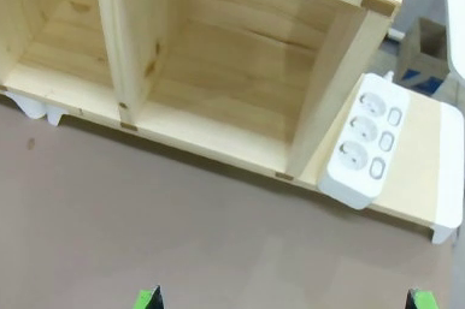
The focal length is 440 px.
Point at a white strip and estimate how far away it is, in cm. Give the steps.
Location: (365, 144)
Edge pixels: (340, 131), (393, 153)
Apparent size = √((393 − 340)² + (153 − 131)²) = 57 px
Real size ≈ 6.8 cm
Depth = focal length × real size ÷ apparent size = 440 × 6.8 ÷ 57 = 52.5 cm
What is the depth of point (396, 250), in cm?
55.9
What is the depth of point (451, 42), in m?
0.787
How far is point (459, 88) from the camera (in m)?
2.022
